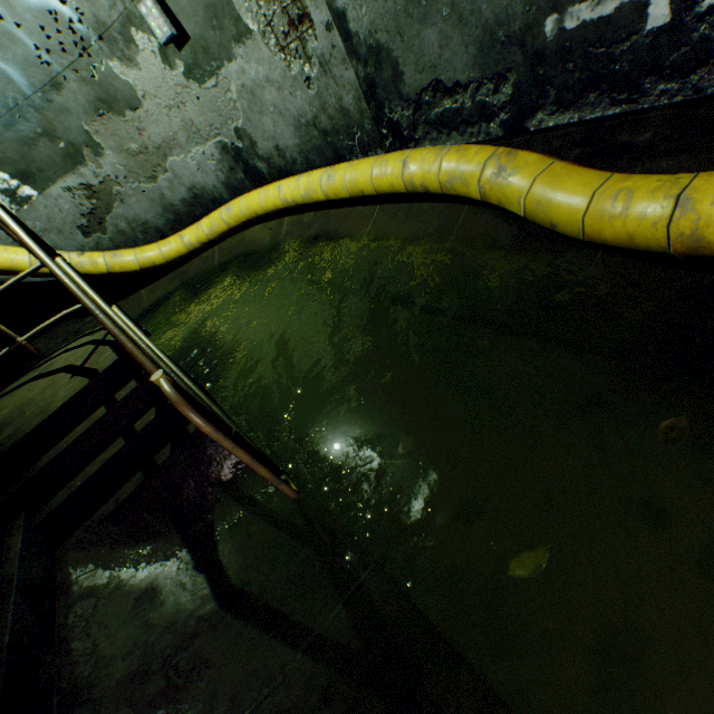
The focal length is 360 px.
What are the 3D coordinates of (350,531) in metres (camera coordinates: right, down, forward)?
(-0.03, 0.99, 2.03)

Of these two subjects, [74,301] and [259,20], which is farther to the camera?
[74,301]

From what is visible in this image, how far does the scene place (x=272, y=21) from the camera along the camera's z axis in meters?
3.72

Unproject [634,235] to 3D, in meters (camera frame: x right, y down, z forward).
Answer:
(1.52, -0.66, 1.95)

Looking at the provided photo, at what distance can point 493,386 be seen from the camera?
2.25m

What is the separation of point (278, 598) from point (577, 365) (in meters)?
2.07

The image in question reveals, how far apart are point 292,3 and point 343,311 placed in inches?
117

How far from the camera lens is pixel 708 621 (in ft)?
4.01

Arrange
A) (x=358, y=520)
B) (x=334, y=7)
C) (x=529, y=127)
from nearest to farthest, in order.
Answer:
1. (x=358, y=520)
2. (x=529, y=127)
3. (x=334, y=7)

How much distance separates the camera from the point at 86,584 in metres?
2.05

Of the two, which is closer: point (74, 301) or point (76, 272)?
point (76, 272)

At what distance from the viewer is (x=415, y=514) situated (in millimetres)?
1924

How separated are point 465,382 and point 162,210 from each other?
6.29 metres

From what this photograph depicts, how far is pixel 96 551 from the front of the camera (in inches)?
88.0

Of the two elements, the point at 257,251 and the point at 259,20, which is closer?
the point at 259,20

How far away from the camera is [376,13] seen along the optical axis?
299 centimetres

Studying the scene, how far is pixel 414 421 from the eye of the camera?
2.34 meters

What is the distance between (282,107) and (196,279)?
10.2 ft

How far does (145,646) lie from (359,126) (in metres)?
4.72

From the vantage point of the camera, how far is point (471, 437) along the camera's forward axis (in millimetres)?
2080

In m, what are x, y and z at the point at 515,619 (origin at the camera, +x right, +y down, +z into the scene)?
(0.65, 1.07, 1.45)

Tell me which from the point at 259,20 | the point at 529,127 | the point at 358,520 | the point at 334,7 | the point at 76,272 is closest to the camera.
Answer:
the point at 358,520

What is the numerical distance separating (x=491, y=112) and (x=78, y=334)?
7.22m
